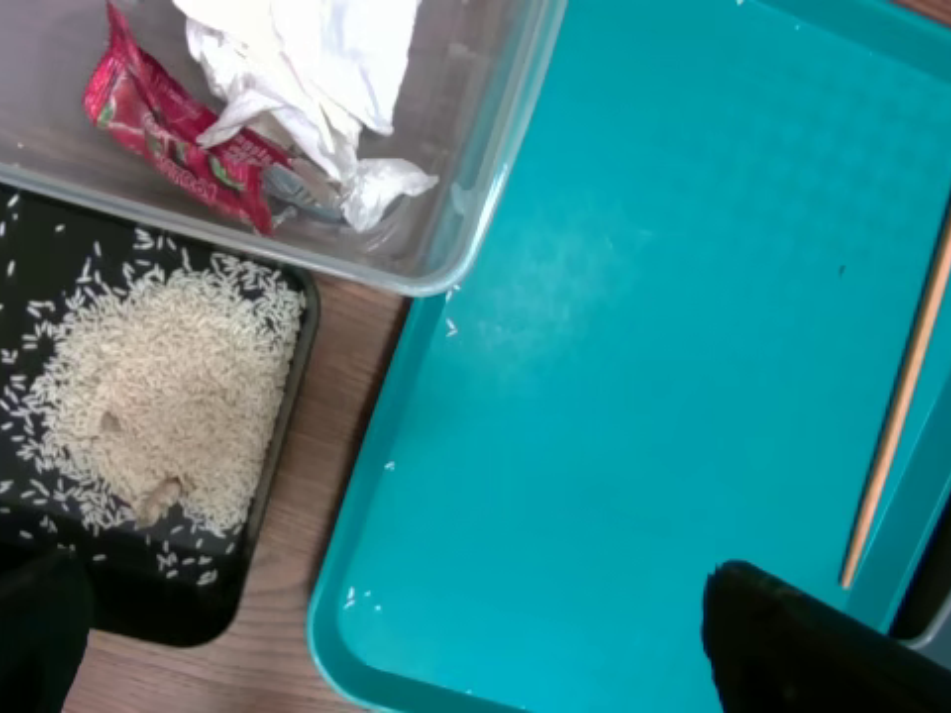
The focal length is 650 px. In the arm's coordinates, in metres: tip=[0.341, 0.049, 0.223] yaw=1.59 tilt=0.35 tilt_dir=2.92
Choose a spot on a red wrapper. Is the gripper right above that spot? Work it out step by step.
Red wrapper: pixel (141, 105)
Where the gripper would land: (361, 374)
Offset right in the picture ≈ -0.088 m
Offset up in the picture ≈ 0.114 m
Picture right, in the arm's axes = (cos(yaw), sin(yaw)) = (cos(1.59), sin(1.59)) = (-0.019, 1.000)
Picture up, in the arm's axes = (-sin(yaw), cos(yaw)) = (-1.000, -0.019)
Move = offset right * picture right + offset up * picture up = -0.088 * (-0.019, 1.000) + 0.114 * (-1.000, -0.019) = (-0.112, -0.090) m
Goal = tip + move = (0.341, 0.049) + (-0.112, -0.090) = (0.229, -0.041) m
Length of the move = sqrt((-0.112)^2 + (-0.090)^2) = 0.144 m
Lined up (within 0.02 m)? 0.144 >= 0.02, so no
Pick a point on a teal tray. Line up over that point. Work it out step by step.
Teal tray: pixel (621, 438)
Where the gripper would land: (361, 374)
Offset right in the picture ≈ 0.134 m
Offset up in the picture ≈ -0.034 m
Picture right, in the arm's axes = (cos(yaw), sin(yaw)) = (cos(1.59), sin(1.59)) = (-0.019, 1.000)
Picture up, in the arm's axes = (-sin(yaw), cos(yaw)) = (-1.000, -0.019)
Move = offset right * picture right + offset up * picture up = 0.134 * (-0.019, 1.000) + (-0.034) * (-1.000, -0.019) = (0.031, 0.135) m
Goal = tip + move = (0.341, 0.049) + (0.031, 0.135) = (0.372, 0.184) m
Length of the move = sqrt(0.031^2 + 0.135^2) = 0.139 m
Lined up already (within 0.02 m)? 0.139 >= 0.02, so no
